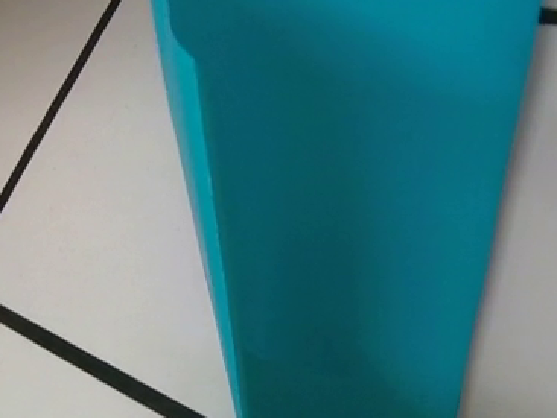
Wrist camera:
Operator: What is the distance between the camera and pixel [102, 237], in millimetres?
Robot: I'd estimate 140 millimetres.
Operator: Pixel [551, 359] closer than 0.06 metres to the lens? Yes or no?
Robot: No
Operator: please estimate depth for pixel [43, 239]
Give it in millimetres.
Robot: Pixel [43, 239] sits about 146 millimetres away.
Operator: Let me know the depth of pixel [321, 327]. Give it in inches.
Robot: About 4.4 inches from the camera.
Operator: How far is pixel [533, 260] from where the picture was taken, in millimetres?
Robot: Looks like 106 millimetres.
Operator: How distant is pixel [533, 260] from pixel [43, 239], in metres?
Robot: Best guess: 0.110 metres.
